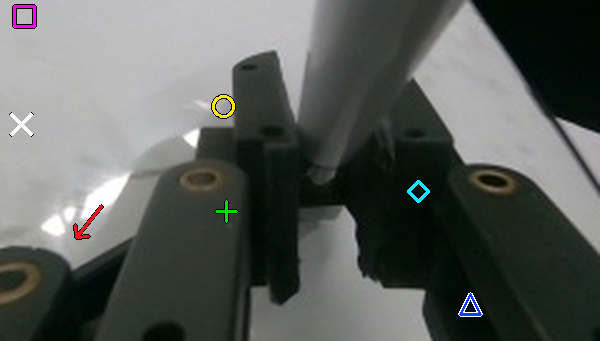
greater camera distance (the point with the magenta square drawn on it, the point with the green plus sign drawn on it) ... The point with the magenta square drawn on it
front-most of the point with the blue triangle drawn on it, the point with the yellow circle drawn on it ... The point with the blue triangle drawn on it
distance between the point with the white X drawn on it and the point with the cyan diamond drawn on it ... 70 millimetres
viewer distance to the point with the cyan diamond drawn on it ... 86 millimetres
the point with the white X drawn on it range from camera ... 95 millimetres
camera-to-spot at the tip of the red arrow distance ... 95 millimetres
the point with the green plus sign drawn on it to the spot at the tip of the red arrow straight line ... 39 millimetres
